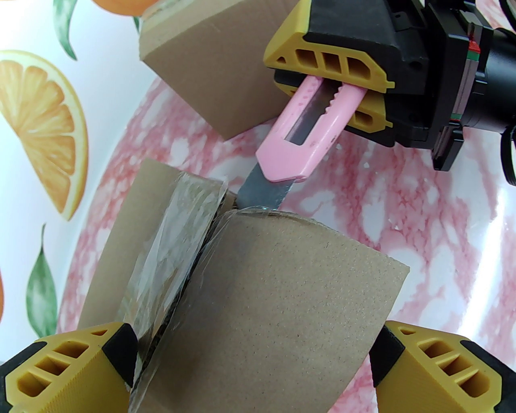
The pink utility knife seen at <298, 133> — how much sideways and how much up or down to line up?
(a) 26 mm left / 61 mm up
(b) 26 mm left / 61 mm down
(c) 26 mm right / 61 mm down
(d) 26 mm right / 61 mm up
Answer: (d) 26 mm right / 61 mm up
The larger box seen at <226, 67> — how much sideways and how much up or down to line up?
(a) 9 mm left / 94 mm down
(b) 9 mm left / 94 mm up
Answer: (b) 9 mm left / 94 mm up
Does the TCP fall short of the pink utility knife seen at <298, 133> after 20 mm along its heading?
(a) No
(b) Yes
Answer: (b) Yes
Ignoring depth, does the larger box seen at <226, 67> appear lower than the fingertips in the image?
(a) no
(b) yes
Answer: (a) no
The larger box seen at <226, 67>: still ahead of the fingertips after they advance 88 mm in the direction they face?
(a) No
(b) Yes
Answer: (b) Yes
